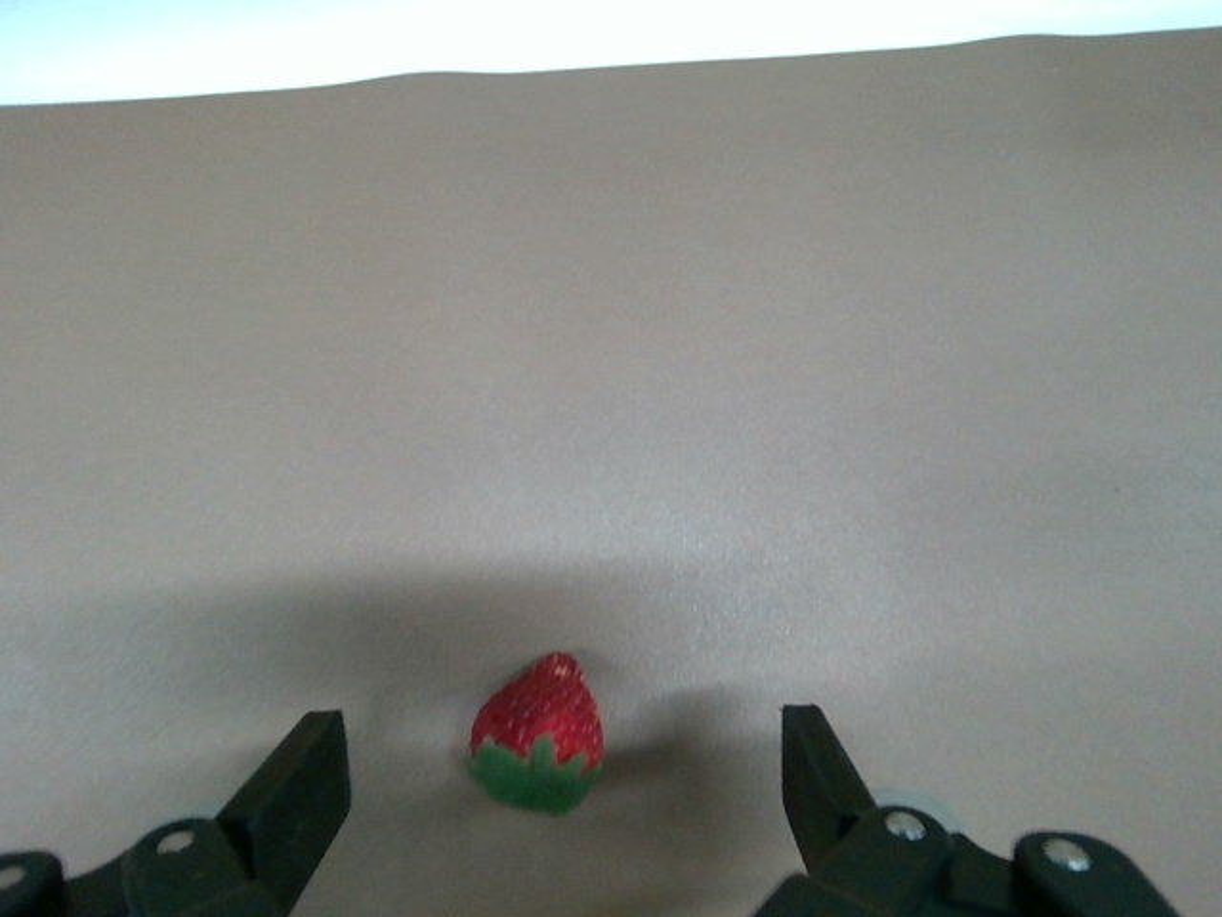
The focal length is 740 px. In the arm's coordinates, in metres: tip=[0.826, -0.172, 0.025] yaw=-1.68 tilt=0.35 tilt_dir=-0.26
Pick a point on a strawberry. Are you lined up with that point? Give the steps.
Strawberry: at (537, 734)
Going straight down, the gripper lands at: (567, 727)
Gap right in the picture ≈ -0.007 m
Gap up in the picture ≈ -0.002 m
Picture right, in the arm's axes = (cos(yaw), sin(yaw)) = (cos(-1.68), sin(-1.68)) = (-0.109, -0.994)
Picture up, in the arm's axes = (-sin(yaw), cos(yaw)) = (0.994, -0.109)
Move = gap right × picture right + gap up × picture up = -0.007 × (-0.109, -0.994) + (-0.002) × (0.994, -0.109) = (-0.001, 0.007) m
New position = tip + move = (0.826, -0.172) + (-0.001, 0.007) = (0.825, -0.165) m
Distance to move = √((-0.001)² + 0.007²) = 0.007 m
Lined up (within 0.02 m)? 0.007 < 0.02, so yes
